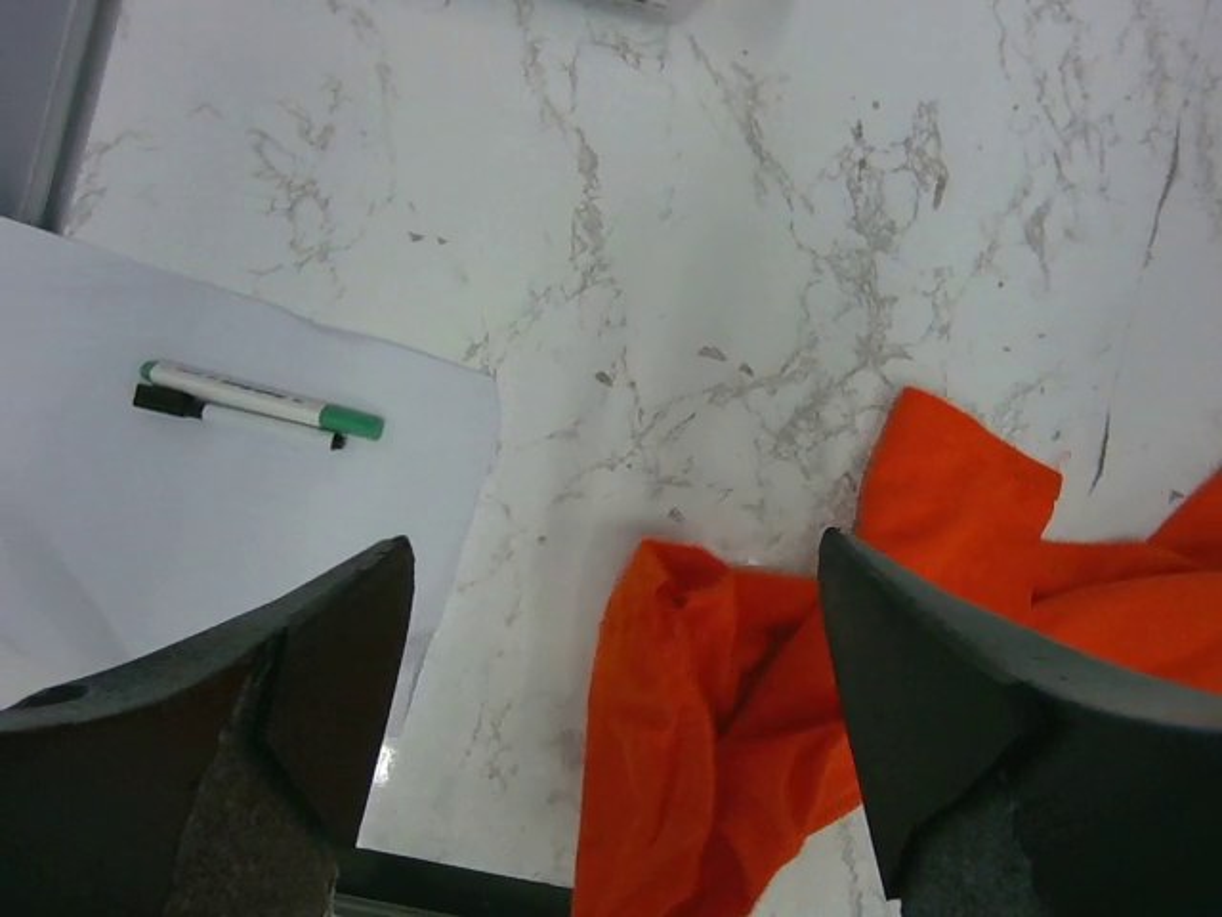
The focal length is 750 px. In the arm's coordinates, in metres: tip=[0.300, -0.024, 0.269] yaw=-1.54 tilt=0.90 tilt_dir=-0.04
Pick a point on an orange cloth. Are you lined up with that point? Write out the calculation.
Orange cloth: at (718, 759)
Going straight down, the gripper lands at: (574, 505)
Offset right in the picture: about 0.074 m
Offset up in the picture: about -0.131 m
Picture right, in the arm's axes = (cos(yaw), sin(yaw)) = (cos(-1.54), sin(-1.54)) = (0.031, -1.000)
Picture up, in the arm's axes = (-sin(yaw), cos(yaw)) = (1.000, 0.031)
Move = offset right * picture right + offset up * picture up = 0.074 * (0.031, -1.000) + (-0.131) * (1.000, 0.031) = (-0.129, -0.078) m
Goal = tip + move = (0.300, -0.024) + (-0.129, -0.078) = (0.171, -0.102) m
Length of the move = sqrt((-0.129)^2 + (-0.078)^2) = 0.151 m
Lined up (within 0.02 m)? 0.151 >= 0.02, so no
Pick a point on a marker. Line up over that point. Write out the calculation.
Marker: at (210, 386)
Going straight down, the gripper lands at: (574, 505)
Offset right in the picture: about -0.186 m
Offset up in the picture: about 0.062 m
Picture right, in the arm's axes = (cos(yaw), sin(yaw)) = (cos(-1.54), sin(-1.54)) = (0.031, -1.000)
Picture up, in the arm's axes = (-sin(yaw), cos(yaw)) = (1.000, 0.031)
Move = offset right * picture right + offset up * picture up = -0.186 * (0.031, -1.000) + 0.062 * (1.000, 0.031) = (0.056, 0.188) m
Goal = tip + move = (0.300, -0.024) + (0.056, 0.188) = (0.356, 0.164) m
Length of the move = sqrt(0.056^2 + 0.188^2) = 0.196 m
Already lined up (within 0.02 m)? 0.196 >= 0.02, so no
